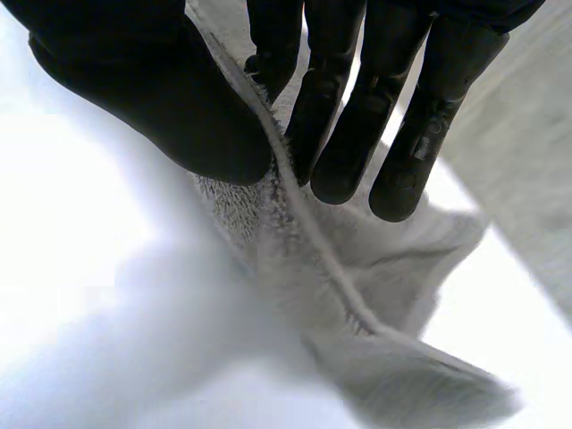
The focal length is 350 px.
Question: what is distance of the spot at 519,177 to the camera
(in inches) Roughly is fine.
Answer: 20 in

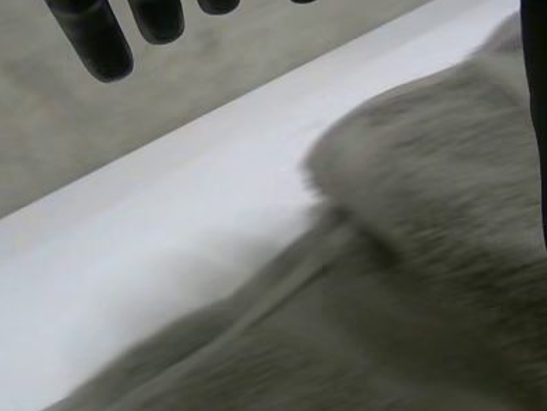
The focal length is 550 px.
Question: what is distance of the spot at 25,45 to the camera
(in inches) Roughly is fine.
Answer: 20 in

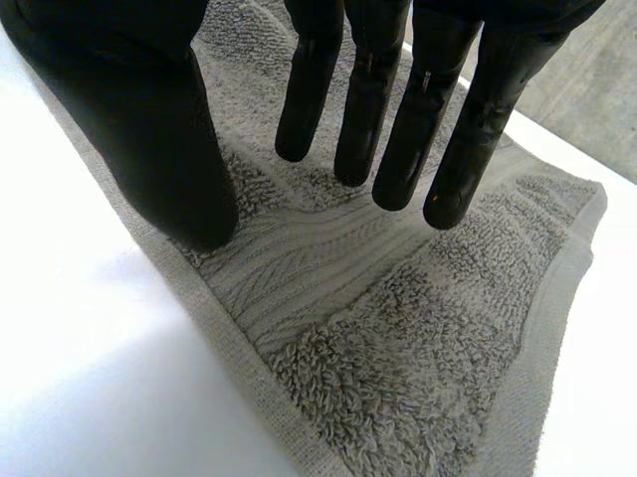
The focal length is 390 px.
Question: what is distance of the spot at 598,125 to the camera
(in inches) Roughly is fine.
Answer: 22 in

